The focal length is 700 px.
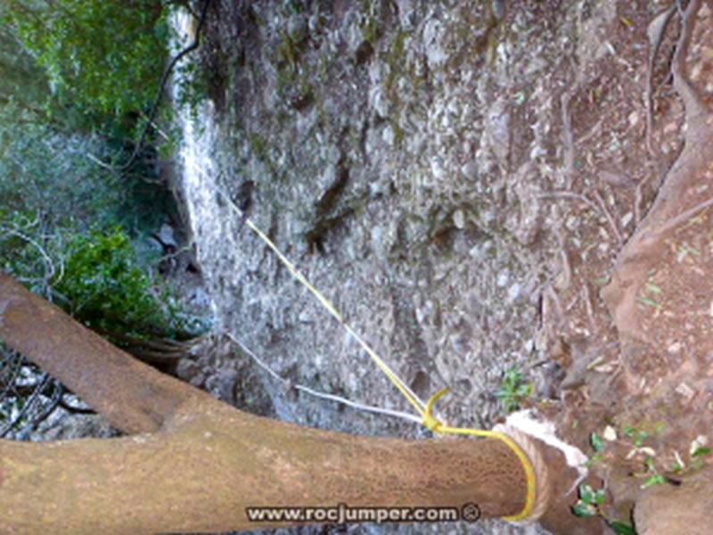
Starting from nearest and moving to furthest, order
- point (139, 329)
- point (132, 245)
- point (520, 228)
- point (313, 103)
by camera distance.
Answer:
point (520, 228), point (313, 103), point (139, 329), point (132, 245)

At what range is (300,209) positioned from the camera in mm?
4398

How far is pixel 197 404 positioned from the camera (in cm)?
198

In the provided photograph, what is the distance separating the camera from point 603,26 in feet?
7.52

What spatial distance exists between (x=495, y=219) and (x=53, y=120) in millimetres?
6908

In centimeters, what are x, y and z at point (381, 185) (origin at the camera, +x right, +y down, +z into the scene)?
(13, -41, 356)

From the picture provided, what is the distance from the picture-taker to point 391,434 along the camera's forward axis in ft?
12.5

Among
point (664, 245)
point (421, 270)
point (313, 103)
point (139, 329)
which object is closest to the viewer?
point (664, 245)

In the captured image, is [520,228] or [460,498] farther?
[520,228]

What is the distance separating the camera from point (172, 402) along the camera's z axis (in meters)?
2.09

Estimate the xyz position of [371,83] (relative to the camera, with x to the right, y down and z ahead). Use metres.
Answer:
(0.07, -0.93, 3.55)

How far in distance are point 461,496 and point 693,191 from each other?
1083 millimetres

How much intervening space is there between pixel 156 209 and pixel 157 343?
11.3 ft

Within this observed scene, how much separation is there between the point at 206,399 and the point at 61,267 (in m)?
3.52

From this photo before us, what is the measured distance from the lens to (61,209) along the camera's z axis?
25.2 feet

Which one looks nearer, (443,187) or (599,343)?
(599,343)

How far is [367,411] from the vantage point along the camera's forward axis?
4.03 m

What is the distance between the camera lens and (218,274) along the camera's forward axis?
20.2 ft

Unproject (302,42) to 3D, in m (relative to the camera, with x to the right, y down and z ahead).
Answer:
(-0.32, -1.32, 4.11)

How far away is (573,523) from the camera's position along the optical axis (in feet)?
7.18

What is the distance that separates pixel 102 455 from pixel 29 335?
94 cm

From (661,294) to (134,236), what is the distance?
794cm

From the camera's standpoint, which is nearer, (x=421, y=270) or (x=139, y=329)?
(x=421, y=270)
